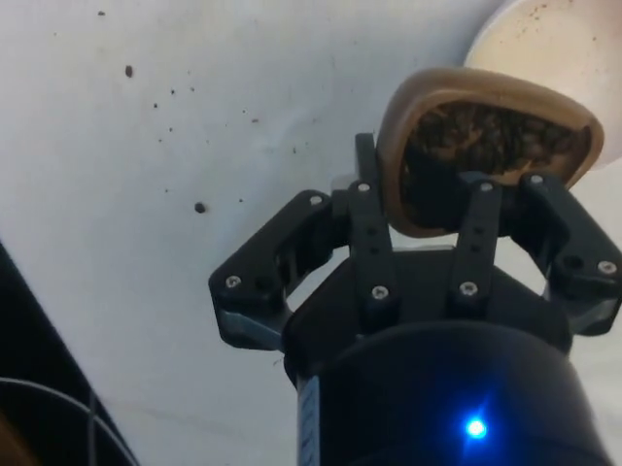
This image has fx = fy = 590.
Between pixel <372, 69> and pixel <81, 365>, the lens is nearest to pixel <372, 69>.
The camera depth at pixel <133, 415> is 69.3cm.
Looking through the camera, pixel <161, 188> is about 47.8cm away.
The camera depth at pixel <127, 45> is 40.4cm.
From the viewpoint of this photo, pixel <196, 272> is 53.2cm away.
From where the picture was taken, pixel <158, 44> is about 40.1cm away.
